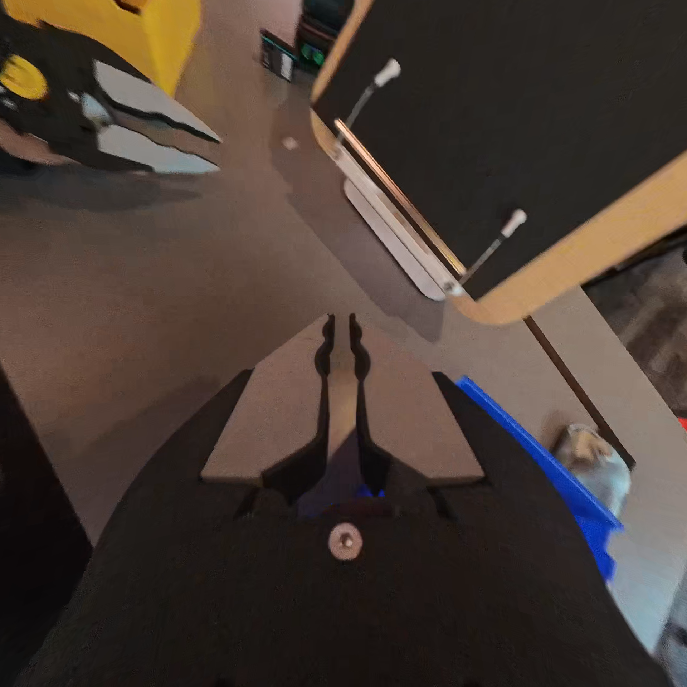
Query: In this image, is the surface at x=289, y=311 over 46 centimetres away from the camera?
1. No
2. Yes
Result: 1
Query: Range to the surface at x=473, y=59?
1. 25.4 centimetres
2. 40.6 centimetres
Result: 1
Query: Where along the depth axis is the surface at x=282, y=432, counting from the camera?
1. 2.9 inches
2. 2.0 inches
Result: 1
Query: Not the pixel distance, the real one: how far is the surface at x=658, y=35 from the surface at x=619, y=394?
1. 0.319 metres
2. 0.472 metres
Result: 2
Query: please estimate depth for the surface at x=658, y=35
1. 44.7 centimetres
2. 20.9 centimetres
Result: 2
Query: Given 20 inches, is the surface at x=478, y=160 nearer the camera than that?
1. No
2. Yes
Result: 2
